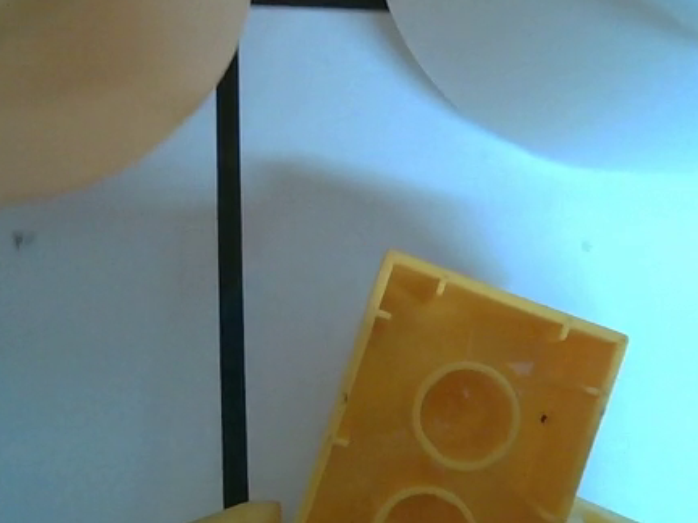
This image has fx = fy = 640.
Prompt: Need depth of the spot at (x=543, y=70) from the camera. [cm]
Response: 8.4

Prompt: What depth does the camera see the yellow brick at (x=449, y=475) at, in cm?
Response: 8.0

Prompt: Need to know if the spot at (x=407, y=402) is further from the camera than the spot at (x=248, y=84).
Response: No.

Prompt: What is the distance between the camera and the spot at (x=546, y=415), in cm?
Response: 8.1

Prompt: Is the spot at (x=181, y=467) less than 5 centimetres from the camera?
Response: No.

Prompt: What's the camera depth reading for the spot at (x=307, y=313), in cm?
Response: 10.6

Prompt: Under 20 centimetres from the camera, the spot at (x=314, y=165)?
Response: Yes.

